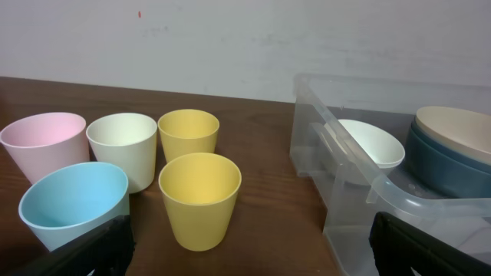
If a divider is placed between the pale white cup at (121, 133) and the yellow cup at (200, 177), on which side of it in the image does the yellow cup at (200, 177) end up, left or right? Answer: Right
Turn the image a quarter turn counterclockwise. Which of the pale white cup at (121, 133) or the yellow cup at (200, 177) would then be further left? Answer: The pale white cup
In Hebrew reading order, which of the yellow cup at (200, 177) or the pale white cup at (121, 133) would be read first? Answer: The yellow cup
